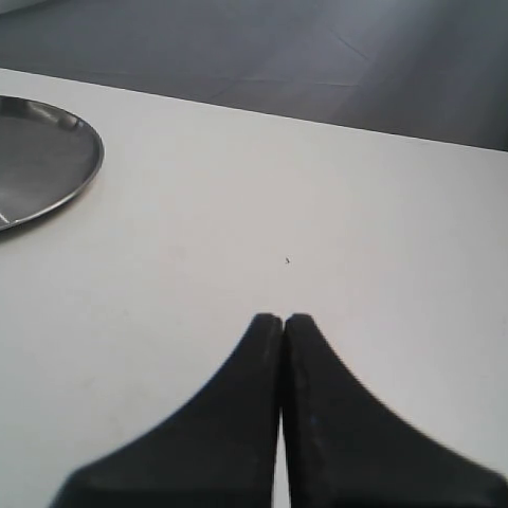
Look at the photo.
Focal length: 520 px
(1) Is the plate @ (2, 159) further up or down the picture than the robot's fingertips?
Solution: up
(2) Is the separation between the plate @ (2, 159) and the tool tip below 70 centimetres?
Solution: yes
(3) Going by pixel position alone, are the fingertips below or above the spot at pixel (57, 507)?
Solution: above
